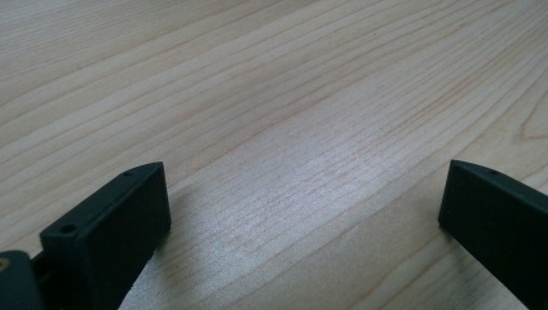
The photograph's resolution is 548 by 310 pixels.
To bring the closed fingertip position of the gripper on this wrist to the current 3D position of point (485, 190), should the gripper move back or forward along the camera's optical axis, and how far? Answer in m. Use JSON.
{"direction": "back", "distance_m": 0.038}

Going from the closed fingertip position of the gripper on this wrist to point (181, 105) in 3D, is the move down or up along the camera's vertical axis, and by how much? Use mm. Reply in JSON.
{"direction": "up", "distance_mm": 32}

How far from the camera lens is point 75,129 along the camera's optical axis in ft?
0.431

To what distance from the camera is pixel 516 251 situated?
7.1 cm

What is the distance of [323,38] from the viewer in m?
0.160

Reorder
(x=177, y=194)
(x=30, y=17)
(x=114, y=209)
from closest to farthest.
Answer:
(x=114, y=209) < (x=177, y=194) < (x=30, y=17)

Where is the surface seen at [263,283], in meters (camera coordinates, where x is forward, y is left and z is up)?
(0.104, 0.004, -0.048)

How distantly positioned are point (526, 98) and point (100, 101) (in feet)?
0.707

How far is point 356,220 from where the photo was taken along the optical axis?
115 mm

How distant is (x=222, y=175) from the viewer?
123mm

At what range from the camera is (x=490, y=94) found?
0.144m

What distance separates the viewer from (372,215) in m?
0.116

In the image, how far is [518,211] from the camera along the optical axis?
6.6cm

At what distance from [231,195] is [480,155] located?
0.114m

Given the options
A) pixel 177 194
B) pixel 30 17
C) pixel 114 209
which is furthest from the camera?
pixel 30 17

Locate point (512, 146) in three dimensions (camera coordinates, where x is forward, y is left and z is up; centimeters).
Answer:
(13.0, -11.1, 0.4)

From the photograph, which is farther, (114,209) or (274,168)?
(274,168)

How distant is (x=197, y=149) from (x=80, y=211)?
69mm

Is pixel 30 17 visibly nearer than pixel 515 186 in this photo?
No

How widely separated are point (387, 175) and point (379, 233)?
1.04 inches

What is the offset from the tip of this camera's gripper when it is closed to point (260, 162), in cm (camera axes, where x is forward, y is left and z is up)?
(1.2, 1.6, 0.5)

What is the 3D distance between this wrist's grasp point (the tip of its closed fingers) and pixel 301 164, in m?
0.012

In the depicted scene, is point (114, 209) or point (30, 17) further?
point (30, 17)

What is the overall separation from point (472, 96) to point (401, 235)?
0.086 m

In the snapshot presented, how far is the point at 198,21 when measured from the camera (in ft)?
0.542

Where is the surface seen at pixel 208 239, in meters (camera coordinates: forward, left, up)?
(0.111, 0.026, -0.033)

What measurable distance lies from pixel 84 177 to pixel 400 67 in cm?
16.4
